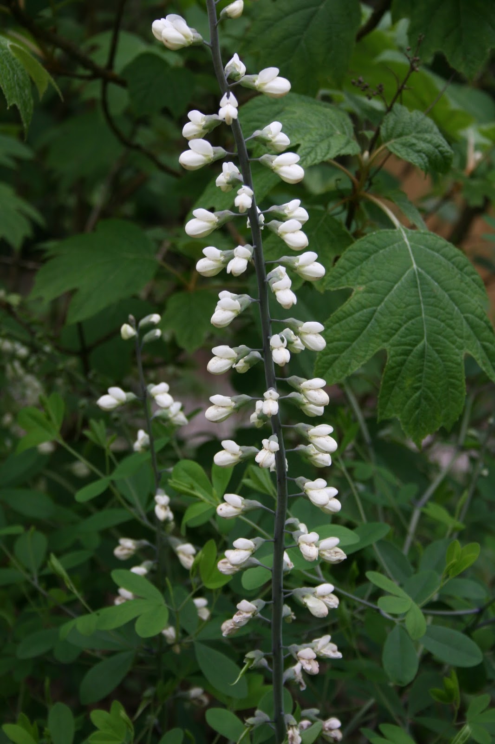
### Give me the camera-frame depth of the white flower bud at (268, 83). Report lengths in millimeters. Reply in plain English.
It's roughly 503 mm from the lens.

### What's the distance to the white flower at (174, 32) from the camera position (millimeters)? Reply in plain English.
Close to 502 mm.

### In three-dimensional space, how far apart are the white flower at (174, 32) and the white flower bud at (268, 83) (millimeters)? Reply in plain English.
Roughly 51 mm.

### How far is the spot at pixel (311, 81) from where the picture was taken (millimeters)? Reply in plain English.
725 mm, roughly.

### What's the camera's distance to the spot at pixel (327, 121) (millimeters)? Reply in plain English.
653 mm from the camera.

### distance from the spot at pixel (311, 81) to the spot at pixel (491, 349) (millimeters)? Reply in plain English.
approx 229 mm

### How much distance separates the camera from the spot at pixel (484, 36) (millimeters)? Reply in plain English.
About 696 mm from the camera.

